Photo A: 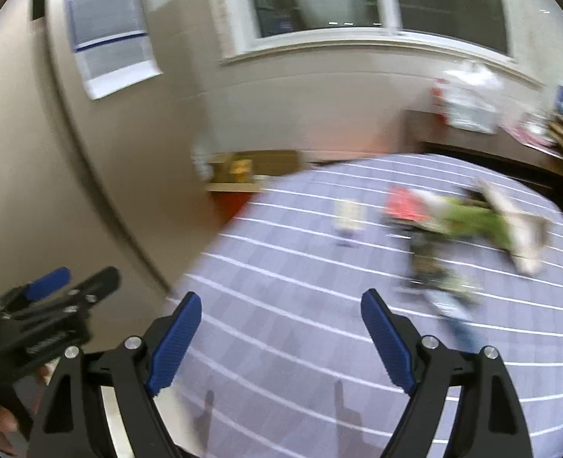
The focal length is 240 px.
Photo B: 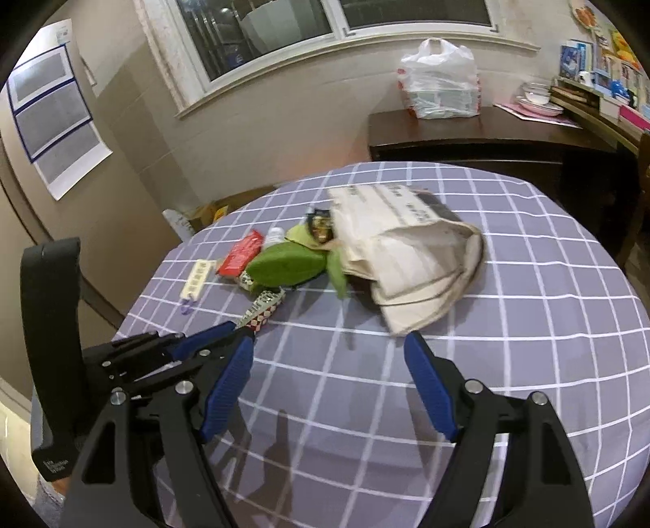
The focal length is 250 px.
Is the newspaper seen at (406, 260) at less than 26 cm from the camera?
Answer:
yes
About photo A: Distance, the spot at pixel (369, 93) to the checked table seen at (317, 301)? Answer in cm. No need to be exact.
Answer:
about 102 cm
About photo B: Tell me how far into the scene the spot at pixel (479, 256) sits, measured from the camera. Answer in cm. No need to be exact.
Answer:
about 15 cm
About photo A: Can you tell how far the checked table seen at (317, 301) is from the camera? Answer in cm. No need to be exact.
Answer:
about 20 cm
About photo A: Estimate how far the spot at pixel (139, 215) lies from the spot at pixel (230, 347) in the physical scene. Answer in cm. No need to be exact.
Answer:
about 70 cm
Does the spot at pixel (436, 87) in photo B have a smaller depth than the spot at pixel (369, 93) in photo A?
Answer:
yes
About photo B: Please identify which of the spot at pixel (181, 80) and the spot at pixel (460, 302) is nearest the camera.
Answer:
the spot at pixel (460, 302)
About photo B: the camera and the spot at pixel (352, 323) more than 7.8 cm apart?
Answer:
yes
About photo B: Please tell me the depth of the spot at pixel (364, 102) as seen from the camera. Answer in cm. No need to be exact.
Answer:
about 81 cm
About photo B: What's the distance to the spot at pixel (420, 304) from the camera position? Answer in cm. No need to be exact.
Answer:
about 16 cm
